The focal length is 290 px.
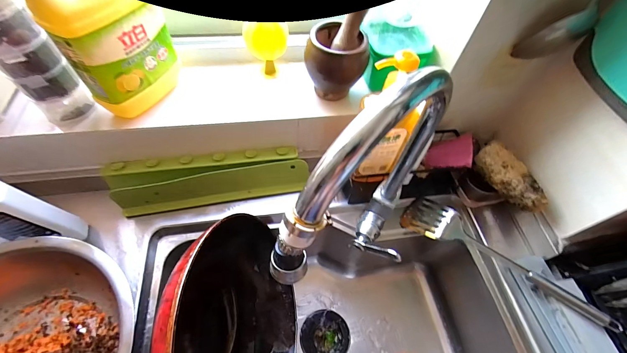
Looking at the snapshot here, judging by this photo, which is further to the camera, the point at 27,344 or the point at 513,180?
the point at 513,180

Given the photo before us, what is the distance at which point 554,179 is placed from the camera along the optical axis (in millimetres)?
519

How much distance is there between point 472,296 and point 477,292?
2.2 centimetres

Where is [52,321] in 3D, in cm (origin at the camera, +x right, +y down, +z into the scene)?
(-38.0, 21.1, 41.6)

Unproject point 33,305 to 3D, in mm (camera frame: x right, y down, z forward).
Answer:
(-411, 190, 420)

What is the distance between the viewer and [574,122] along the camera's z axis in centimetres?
46.3

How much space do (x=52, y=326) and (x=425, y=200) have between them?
0.66 meters

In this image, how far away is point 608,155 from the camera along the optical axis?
1.376 ft

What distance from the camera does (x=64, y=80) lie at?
42.5cm

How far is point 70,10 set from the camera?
32.2cm

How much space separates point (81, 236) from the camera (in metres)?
0.49

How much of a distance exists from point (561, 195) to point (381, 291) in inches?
16.22

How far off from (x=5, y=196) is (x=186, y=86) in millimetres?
305

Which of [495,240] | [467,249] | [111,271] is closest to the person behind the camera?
[111,271]

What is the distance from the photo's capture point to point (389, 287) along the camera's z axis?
69.4 cm

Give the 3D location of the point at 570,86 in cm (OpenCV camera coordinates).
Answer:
(40.9, -14.3, 45.5)

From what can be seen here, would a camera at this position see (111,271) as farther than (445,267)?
No

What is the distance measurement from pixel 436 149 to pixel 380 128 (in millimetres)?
402

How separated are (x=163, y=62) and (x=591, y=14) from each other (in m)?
0.62

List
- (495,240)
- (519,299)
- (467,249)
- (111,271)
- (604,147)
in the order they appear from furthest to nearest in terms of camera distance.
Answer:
(495,240)
(467,249)
(519,299)
(604,147)
(111,271)

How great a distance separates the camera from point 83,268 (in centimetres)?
43.8

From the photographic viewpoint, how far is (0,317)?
40.8cm

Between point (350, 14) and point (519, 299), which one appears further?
point (519, 299)
